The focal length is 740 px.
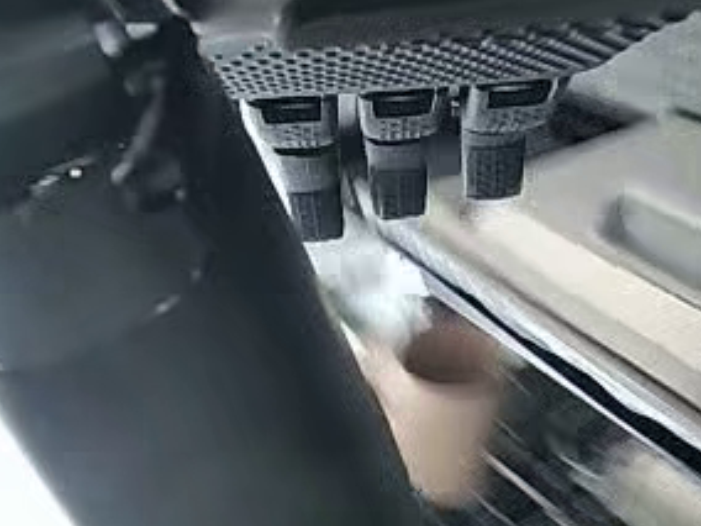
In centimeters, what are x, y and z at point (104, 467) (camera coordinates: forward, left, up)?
(6.2, 2.1, -1.8)

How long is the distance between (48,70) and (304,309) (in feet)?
0.097

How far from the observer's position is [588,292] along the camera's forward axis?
1.016ft

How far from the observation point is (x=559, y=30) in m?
0.079

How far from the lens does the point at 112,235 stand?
0.057 meters

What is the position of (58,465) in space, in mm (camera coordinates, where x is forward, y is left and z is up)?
(62, 25, -18)

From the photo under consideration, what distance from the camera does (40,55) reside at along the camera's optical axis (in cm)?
5.5

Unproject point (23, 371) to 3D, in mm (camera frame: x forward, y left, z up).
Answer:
(59, 27, -9)

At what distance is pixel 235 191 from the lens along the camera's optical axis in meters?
0.064

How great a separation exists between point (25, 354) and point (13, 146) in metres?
0.017

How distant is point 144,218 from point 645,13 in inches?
1.83

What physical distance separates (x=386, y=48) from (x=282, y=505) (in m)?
0.051

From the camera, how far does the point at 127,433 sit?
2.42 inches

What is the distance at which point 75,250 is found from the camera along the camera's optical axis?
57 mm

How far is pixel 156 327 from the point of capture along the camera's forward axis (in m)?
0.060

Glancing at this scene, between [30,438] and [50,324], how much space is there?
0.011 m

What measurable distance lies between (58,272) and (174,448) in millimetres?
18

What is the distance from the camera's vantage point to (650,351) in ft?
0.923
